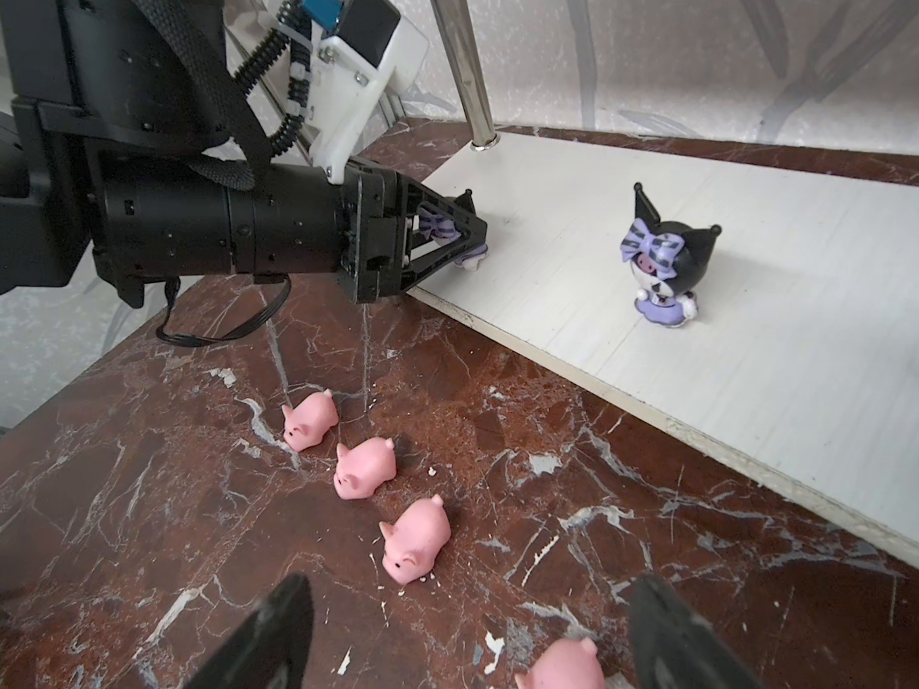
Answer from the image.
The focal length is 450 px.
(1) If a vertical line is drawn on the image halfway between the black-and-lilac horned figurine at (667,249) and the pig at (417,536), is the pig to its left or right?
Solution: left
(2) Is the black-and-lilac horned figurine closer to the image's left edge than to its right edge?
Solution: no
